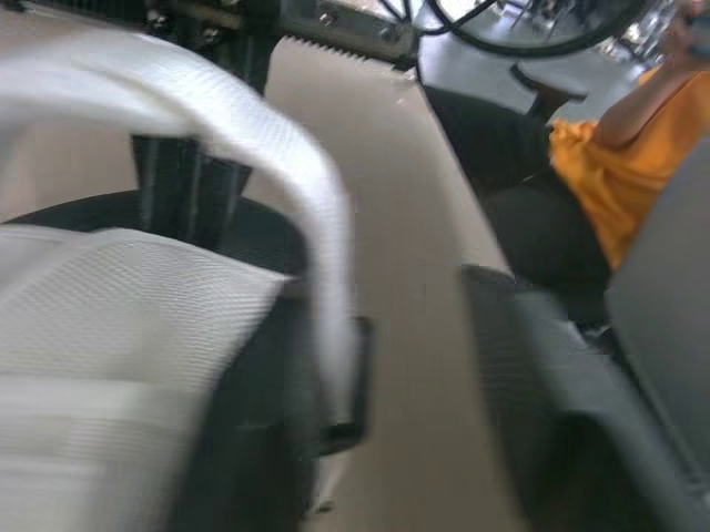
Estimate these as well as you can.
What's the depth to the spot at pixel (275, 315) in inches?

2.9

Estimate how far from the lens the spot at pixel (445, 187) is. [inches]

9.6

How much farther from the camera is the spot at pixel (384, 139) than the spot at pixel (407, 33) in inches?

4.6

What is the distance between the camera and the spot at pixel (51, 487) in inches?

2.7

Determine whether the spot at pixel (105, 430) is positioned farther from the camera than the spot at pixel (257, 30).

no

